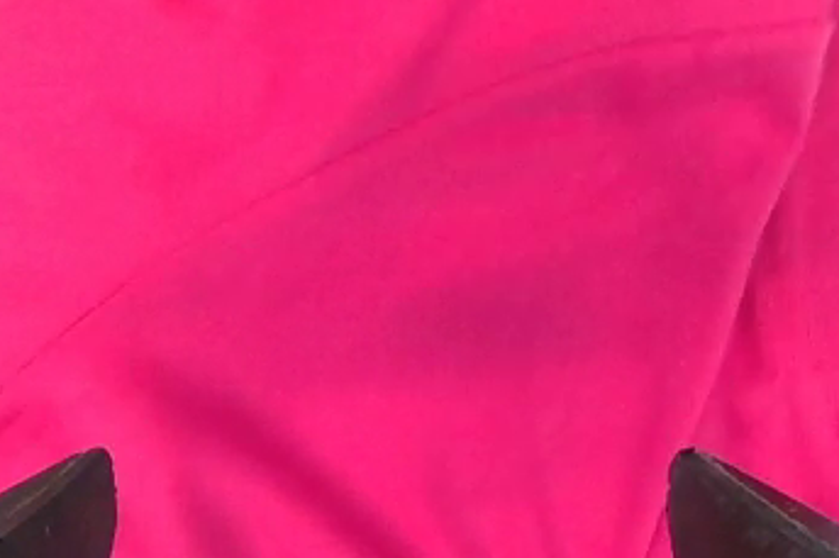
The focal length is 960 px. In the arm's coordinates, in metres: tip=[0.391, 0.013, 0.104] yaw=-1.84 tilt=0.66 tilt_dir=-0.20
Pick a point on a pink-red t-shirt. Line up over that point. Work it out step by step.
Pink-red t-shirt: at (430, 193)
Going straight down, the gripper lands at: (412, 356)
Error right in the image ≈ 0.004 m
Error up in the image ≈ 0.039 m
Image right, in the arm's axes = (cos(yaw), sin(yaw)) = (cos(-1.84), sin(-1.84)) = (-0.266, -0.964)
Image up, in the arm's axes = (-sin(yaw), cos(yaw)) = (0.964, -0.266)
Move = error right × image right + error up × image up = 0.004 × (-0.266, -0.964) + 0.039 × (0.964, -0.266) = (0.037, -0.014) m
Target = tip + move = (0.391, 0.013) + (0.037, -0.014) = (0.428, -0.001) m
Distance to move = √(0.037² + (-0.014)²) = 0.040 m
Lined up already (within 0.02 m)? 0.040 ≥ 0.02, so no
